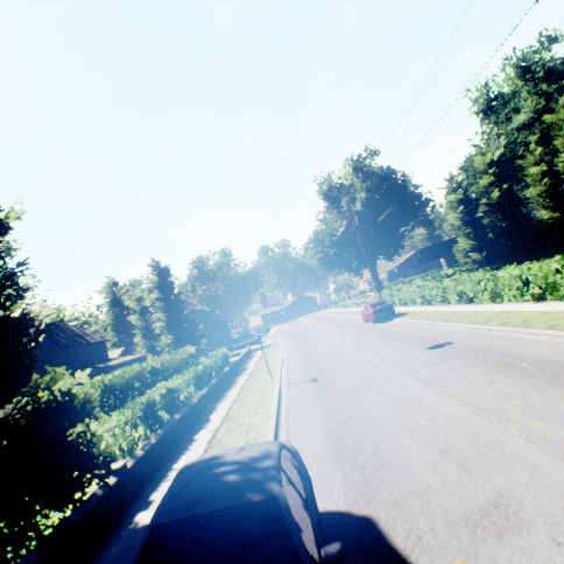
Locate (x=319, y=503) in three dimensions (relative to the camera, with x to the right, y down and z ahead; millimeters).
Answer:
(607, 3673, 6266)

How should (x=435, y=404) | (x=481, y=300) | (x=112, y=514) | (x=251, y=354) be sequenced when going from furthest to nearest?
1. (x=251, y=354)
2. (x=481, y=300)
3. (x=435, y=404)
4. (x=112, y=514)

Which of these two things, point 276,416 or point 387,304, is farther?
point 387,304

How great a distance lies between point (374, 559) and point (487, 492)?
1859 millimetres

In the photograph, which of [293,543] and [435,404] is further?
[435,404]

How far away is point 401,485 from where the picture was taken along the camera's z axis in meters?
6.08

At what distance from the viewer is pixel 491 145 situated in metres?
59.2

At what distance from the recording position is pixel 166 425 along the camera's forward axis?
12.0 meters

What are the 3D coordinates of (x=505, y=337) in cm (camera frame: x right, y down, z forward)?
(765, 191, 1337)

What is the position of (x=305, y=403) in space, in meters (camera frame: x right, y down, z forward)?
(0.77, 4.14, 12.79)

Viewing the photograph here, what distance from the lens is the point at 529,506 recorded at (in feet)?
15.7

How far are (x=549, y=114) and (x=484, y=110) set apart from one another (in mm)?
12787

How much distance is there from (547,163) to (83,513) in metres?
53.4

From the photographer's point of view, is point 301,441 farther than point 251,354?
No

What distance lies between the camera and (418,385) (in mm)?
10940

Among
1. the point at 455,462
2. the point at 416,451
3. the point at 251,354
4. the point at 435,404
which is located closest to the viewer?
the point at 455,462

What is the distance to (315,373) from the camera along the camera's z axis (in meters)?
17.6

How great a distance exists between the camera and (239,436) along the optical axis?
1100cm

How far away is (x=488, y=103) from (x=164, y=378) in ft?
211

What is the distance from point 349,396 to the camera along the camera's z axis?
12.0 m

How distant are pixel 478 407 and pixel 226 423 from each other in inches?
318

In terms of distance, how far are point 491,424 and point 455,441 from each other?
2.66ft

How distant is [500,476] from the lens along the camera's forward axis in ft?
18.2
